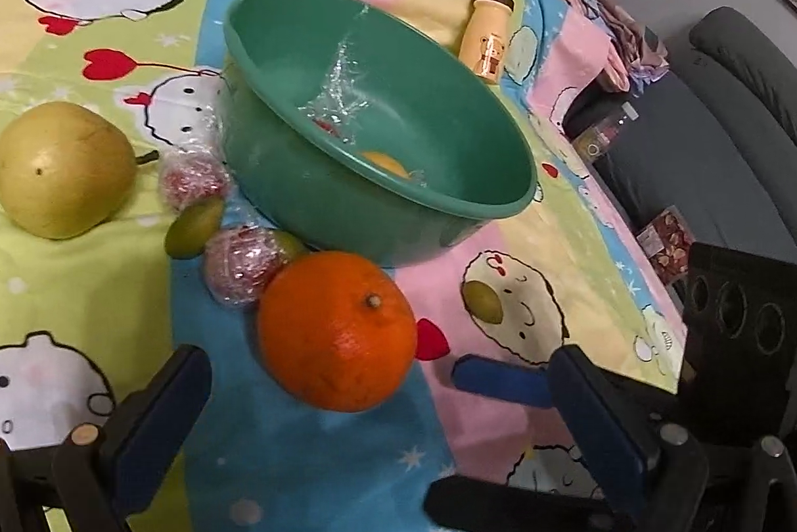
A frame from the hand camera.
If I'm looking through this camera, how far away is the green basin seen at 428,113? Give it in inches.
Estimated at 12.3 in.
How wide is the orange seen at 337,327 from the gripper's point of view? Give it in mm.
My estimate is 61 mm.
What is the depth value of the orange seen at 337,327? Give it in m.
Depth: 0.132 m.
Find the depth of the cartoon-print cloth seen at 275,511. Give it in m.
Looks like 0.113 m.
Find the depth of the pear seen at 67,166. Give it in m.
About 0.109 m from the camera.
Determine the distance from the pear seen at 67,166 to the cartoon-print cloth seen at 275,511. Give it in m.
That's roughly 0.142 m.
